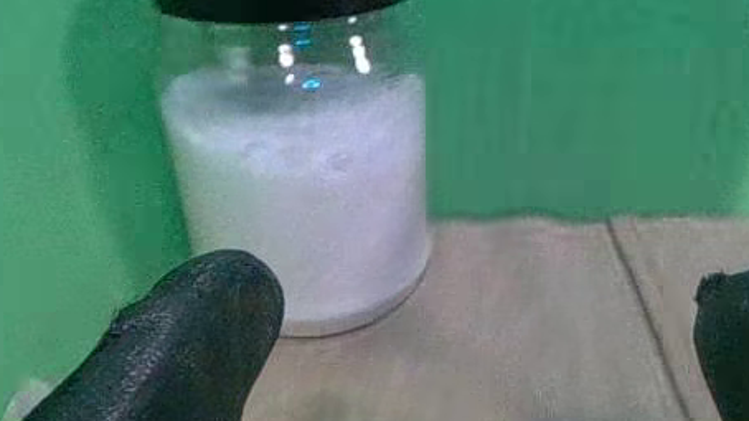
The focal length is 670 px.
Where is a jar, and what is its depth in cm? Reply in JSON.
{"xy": [291, 91], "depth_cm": 23.2}
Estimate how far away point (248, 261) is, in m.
0.095
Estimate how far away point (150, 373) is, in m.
0.066
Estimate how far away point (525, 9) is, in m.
0.307
